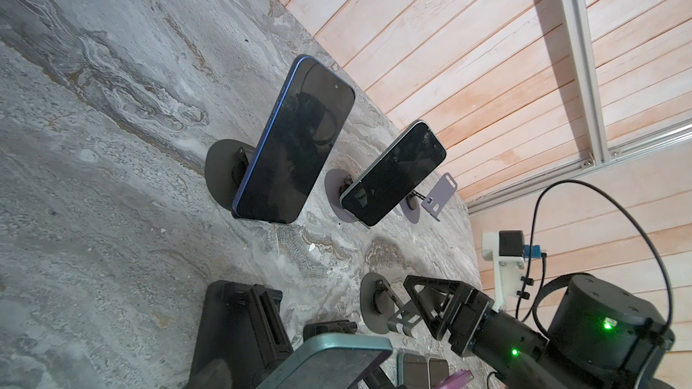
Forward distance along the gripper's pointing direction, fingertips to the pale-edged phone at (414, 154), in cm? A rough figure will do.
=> 28 cm
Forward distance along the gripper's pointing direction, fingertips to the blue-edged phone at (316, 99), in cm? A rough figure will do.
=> 19 cm
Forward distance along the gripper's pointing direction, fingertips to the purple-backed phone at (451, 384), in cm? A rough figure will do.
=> 7 cm
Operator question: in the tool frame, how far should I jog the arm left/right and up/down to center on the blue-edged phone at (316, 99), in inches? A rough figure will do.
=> 2 in to the left and 2 in up
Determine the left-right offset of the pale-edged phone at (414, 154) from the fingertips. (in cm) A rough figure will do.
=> 6 cm to the right
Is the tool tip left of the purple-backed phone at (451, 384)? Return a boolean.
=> true
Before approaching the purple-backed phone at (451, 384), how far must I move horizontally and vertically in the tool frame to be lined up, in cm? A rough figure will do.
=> 6 cm to the right and 12 cm down
